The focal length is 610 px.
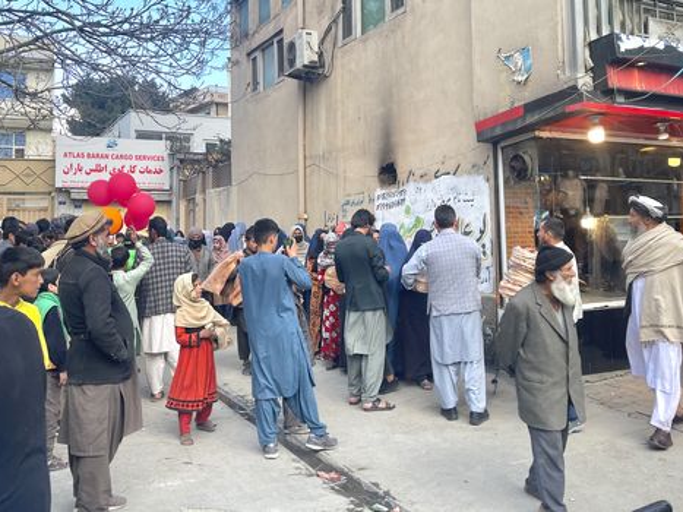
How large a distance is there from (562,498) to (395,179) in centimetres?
661

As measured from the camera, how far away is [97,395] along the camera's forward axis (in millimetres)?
3717

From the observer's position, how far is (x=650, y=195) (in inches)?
303

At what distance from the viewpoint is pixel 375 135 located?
396 inches

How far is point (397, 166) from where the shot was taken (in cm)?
954

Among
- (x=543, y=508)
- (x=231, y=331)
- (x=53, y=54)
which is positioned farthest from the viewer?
(x=231, y=331)

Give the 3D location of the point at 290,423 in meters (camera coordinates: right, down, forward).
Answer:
(-0.46, 1.49, 5.48)

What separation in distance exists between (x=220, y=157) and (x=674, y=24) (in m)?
13.7

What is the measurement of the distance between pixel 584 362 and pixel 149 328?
4.81 m

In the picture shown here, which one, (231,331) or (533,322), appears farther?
(231,331)

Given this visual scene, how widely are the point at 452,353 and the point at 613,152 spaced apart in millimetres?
3504

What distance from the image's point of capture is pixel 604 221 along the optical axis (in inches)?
292

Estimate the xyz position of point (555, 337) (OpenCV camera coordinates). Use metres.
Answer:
(1.27, 0.48, 3.69)

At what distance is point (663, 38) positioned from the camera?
6573 mm

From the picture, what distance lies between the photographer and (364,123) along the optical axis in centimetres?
1033

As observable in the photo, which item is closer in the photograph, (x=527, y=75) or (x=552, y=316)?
(x=552, y=316)

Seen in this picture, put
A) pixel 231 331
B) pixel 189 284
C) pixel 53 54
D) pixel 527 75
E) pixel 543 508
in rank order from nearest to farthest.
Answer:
1. pixel 543 508
2. pixel 189 284
3. pixel 527 75
4. pixel 53 54
5. pixel 231 331

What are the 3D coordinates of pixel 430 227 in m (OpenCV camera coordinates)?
(1.24, -0.40, 8.54)

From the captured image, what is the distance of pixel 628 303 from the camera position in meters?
5.28

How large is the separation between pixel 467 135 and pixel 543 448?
16.8 ft

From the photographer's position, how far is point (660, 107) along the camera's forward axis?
6356 millimetres

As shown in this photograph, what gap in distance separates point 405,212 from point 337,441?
15.8 feet
